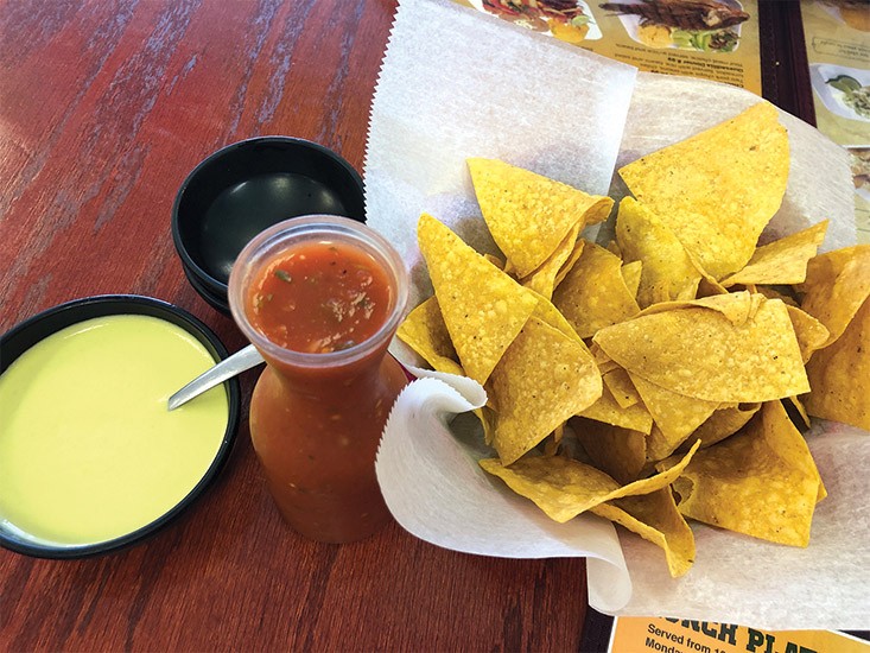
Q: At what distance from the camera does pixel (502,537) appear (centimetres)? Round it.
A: 41 centimetres.
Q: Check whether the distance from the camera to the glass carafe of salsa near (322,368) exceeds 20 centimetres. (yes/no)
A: Yes.
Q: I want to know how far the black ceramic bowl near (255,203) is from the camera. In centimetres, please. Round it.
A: 55 centimetres.
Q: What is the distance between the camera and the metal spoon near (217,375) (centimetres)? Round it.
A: 47 centimetres.
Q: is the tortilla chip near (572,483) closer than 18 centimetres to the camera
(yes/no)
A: No.
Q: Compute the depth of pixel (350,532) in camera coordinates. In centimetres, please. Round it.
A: 46 centimetres.
